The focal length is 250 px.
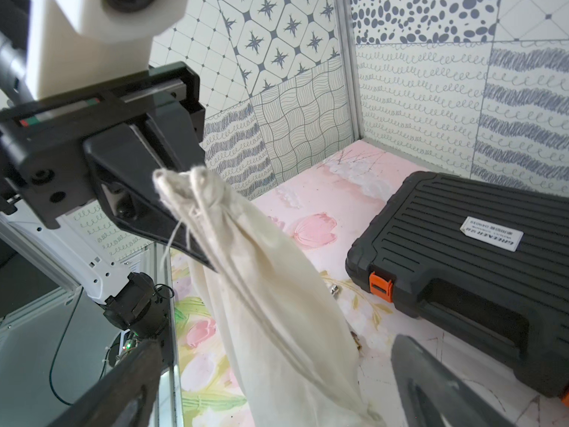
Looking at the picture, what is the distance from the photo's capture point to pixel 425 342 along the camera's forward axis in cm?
38.8

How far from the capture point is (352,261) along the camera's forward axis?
0.442m

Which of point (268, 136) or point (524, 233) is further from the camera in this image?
point (268, 136)

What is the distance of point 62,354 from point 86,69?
2.349 feet

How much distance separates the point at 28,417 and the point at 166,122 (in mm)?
694

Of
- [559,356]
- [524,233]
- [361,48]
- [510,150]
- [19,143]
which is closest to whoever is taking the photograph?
[19,143]

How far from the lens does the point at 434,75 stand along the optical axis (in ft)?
1.882

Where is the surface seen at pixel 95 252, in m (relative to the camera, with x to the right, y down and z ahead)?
(-0.325, 0.063, 0.417)

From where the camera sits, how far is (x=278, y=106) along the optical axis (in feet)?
2.485

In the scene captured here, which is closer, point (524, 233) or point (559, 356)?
point (559, 356)

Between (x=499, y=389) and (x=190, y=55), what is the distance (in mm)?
804

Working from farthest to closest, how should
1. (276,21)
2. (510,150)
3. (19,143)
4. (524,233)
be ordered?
(276,21) → (510,150) → (524,233) → (19,143)

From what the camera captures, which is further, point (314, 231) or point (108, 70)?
point (314, 231)

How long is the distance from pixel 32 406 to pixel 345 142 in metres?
1.044

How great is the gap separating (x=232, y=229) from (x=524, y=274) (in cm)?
42.6

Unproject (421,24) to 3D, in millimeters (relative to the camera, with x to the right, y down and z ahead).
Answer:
(292, -378, 545)

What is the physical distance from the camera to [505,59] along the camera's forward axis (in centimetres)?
44.8

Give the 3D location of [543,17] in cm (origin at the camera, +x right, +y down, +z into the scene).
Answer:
(38.3, -27.2, 38.5)

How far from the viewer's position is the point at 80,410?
6.1 centimetres

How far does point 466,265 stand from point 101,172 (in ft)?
1.453

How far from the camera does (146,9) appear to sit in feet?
0.249

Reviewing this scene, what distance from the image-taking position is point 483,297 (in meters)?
0.343

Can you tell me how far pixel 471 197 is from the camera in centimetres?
45.9
